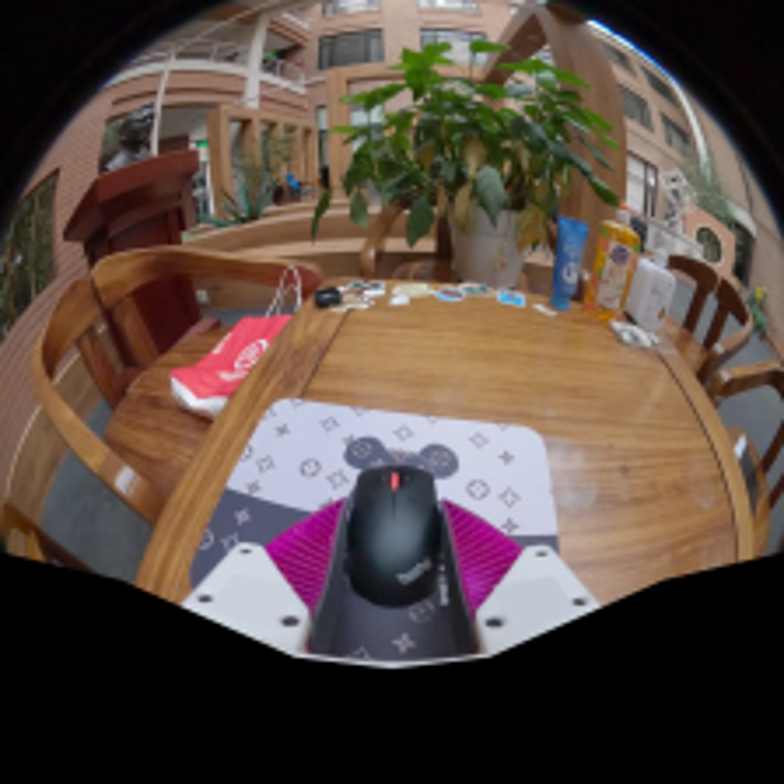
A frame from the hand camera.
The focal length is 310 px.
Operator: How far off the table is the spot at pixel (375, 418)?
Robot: Approx. 0.000 m
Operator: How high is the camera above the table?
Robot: Approx. 0.201 m
